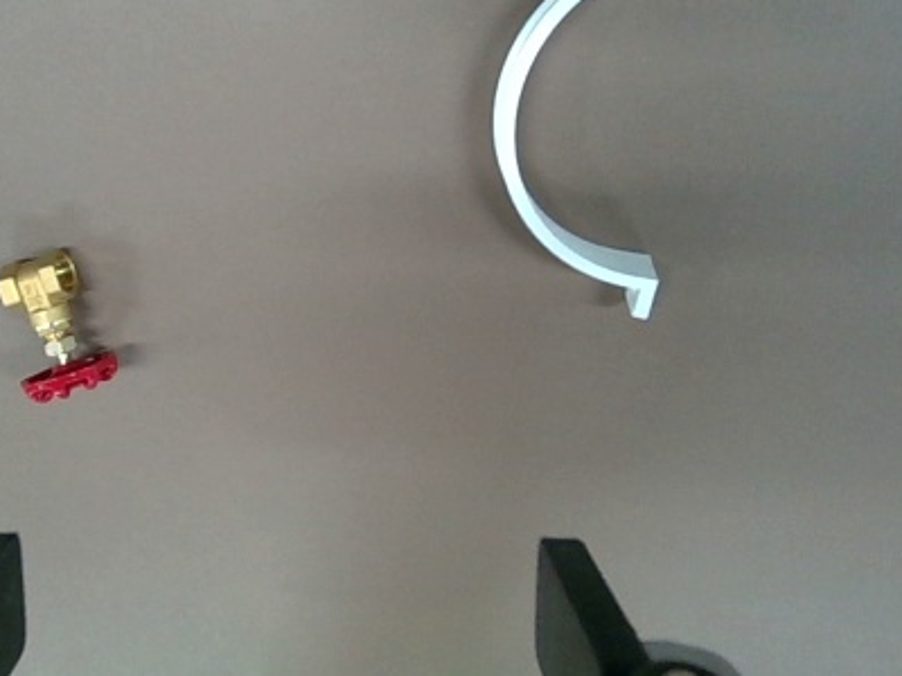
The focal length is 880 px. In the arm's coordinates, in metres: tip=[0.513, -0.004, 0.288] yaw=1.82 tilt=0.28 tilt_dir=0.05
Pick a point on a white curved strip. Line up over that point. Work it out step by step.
White curved strip: pixel (630, 269)
Going straight down, the gripper lands at: (344, 172)
Offset right in the image ≈ 0.142 m
Offset up in the image ≈ -0.045 m
Image right, in the arm's axes = (cos(yaw), sin(yaw)) = (cos(1.82), sin(1.82)) = (-0.247, 0.969)
Image up, in the arm's axes = (-sin(yaw), cos(yaw)) = (-0.969, -0.247)
Move = offset right * image right + offset up * image up = 0.142 * (-0.247, 0.969) + (-0.045) * (-0.969, -0.247) = (0.009, 0.149) m
Goal = tip + move = (0.513, -0.004) + (0.009, 0.149) = (0.522, 0.145) m
Length of the move = sqrt(0.009^2 + 0.149^2) = 0.149 m
Already lined up (within 0.02 m)? 0.149 >= 0.02, so no
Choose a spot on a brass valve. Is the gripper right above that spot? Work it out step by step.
Brass valve: pixel (34, 285)
Going straight down, the gripper lands at: (344, 172)
Offset right in the image ≈ -0.161 m
Offset up in the image ≈ -0.055 m
Image right, in the arm's axes = (cos(yaw), sin(yaw)) = (cos(1.82), sin(1.82)) = (-0.247, 0.969)
Image up, in the arm's axes = (-sin(yaw), cos(yaw)) = (-0.969, -0.247)
Move = offset right * image right + offset up * image up = -0.161 * (-0.247, 0.969) + (-0.055) * (-0.969, -0.247) = (0.093, -0.142) m
Goal = tip + move = (0.513, -0.004) + (0.093, -0.142) = (0.606, -0.146) m
Length of the move = sqrt(0.093^2 + (-0.142)^2) = 0.170 m
Lined up (within 0.02 m)? 0.170 >= 0.02, so no
